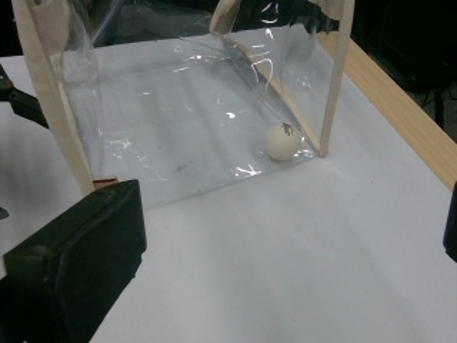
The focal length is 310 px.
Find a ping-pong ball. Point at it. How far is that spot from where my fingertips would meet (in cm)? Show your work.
Where the fingertips would meet: at (292, 189), depth ~ 11.2 cm
Ping-pong ball: at (282, 139), depth ~ 32.3 cm
Ahead = object depth - fingertip depth = 32.3 - 11.2 = 21.1 cm
Right of the fingertips ~ 0.6 cm
Down from the fingertips ~ -3.9 cm
Straight-line distance = sqrt(ahead**2 + right**2 + down**2) = sqrt(21.1**2 + 0.6**2 + (-3.9)**2) = 21.5 cm
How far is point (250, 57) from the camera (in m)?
0.447
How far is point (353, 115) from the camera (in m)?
0.410
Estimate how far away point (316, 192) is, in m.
0.328
